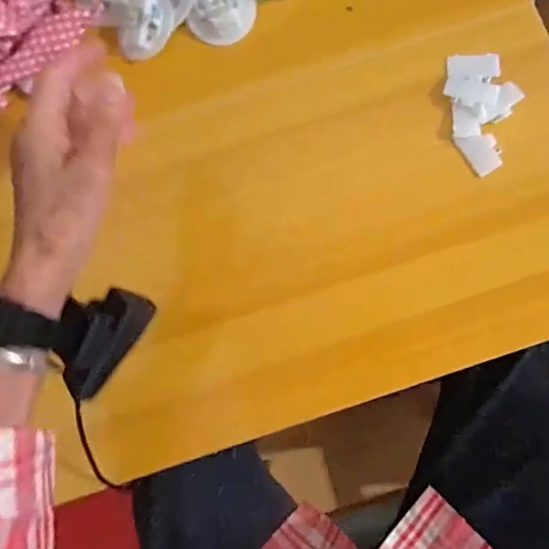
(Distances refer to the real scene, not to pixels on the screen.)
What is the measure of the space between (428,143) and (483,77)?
3.19 inches

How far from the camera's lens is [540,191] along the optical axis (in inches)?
14.71

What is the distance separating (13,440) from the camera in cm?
28.7

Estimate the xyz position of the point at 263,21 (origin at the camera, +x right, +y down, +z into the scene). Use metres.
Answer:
(-0.009, -0.245, 0.426)

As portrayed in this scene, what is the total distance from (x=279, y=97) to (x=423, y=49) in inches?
5.70

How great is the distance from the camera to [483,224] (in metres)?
0.384

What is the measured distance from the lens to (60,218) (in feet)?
0.902

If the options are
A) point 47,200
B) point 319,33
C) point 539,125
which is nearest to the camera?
point 47,200

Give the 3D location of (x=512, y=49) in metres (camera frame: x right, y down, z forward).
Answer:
(0.222, -0.210, 0.385)

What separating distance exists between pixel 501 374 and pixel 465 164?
7.73 inches

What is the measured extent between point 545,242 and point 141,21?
41.8 centimetres

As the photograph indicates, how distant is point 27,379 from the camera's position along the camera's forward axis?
28.3 centimetres

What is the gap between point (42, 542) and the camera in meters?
0.308

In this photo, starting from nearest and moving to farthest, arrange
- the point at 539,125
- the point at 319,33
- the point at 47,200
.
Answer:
the point at 47,200
the point at 539,125
the point at 319,33

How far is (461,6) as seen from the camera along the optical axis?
39.6cm

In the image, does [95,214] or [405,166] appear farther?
[405,166]

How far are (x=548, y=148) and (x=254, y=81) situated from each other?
278 millimetres

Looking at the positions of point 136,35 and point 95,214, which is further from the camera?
point 136,35

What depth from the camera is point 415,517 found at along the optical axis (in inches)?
16.50

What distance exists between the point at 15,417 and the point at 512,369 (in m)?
0.382

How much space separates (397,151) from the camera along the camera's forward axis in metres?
0.399

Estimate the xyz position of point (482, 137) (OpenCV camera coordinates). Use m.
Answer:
(0.188, -0.124, 0.382)

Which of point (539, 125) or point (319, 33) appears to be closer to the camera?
point (539, 125)
